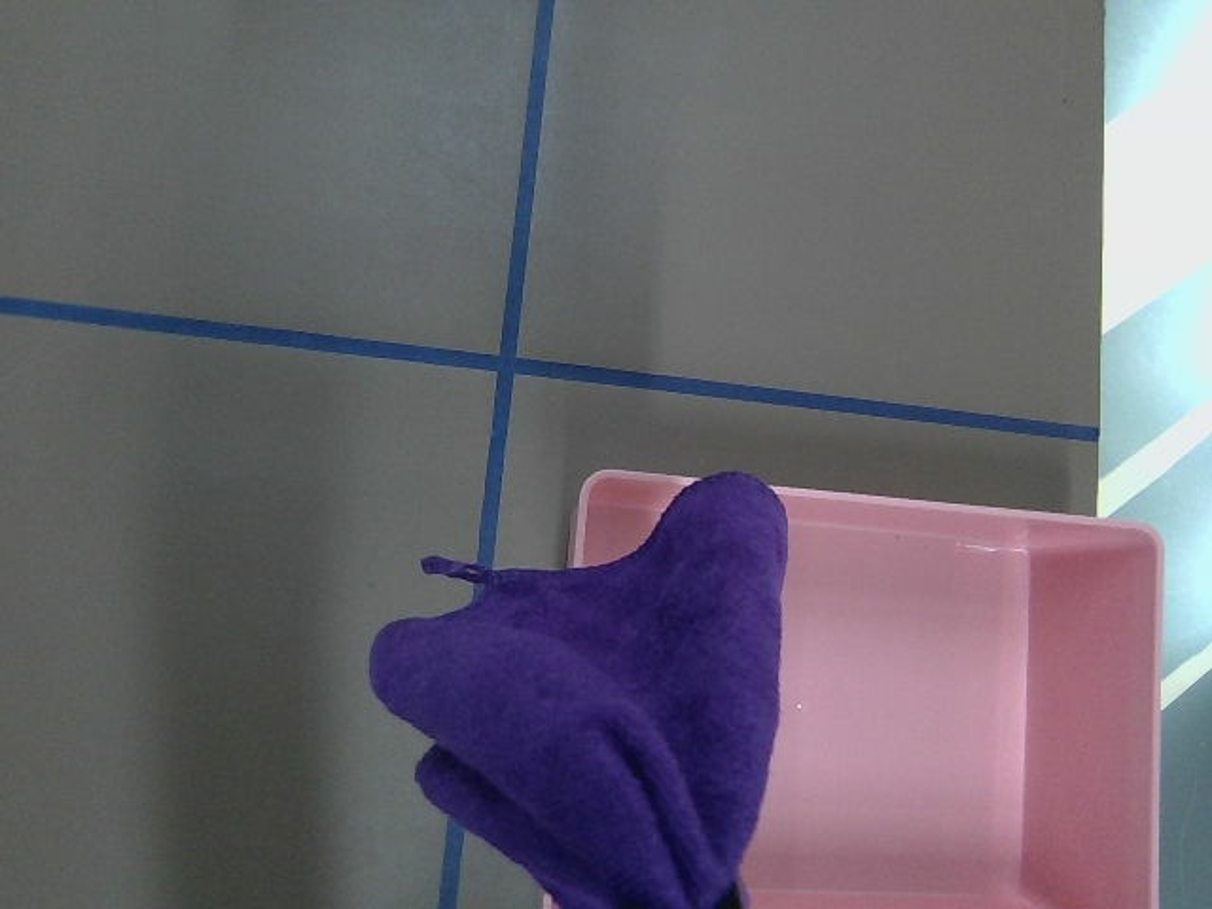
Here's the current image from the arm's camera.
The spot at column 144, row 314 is 0.0 centimeters above the table.
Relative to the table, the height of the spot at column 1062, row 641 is 3.5 centimeters.
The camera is 52.8 centimeters above the table.
